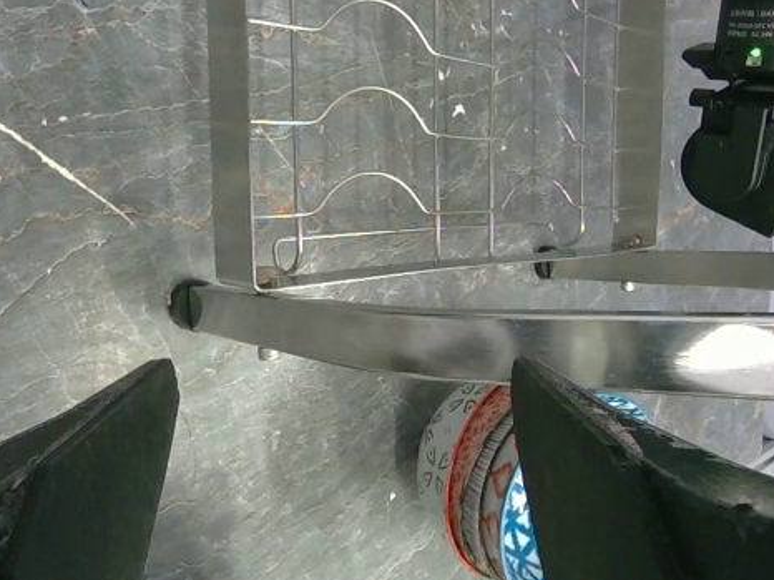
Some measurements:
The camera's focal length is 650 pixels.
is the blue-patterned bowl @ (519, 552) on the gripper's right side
yes
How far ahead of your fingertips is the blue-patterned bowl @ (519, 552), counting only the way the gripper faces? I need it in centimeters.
1.4
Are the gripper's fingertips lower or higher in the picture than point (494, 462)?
higher
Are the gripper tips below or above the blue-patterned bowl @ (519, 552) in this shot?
above
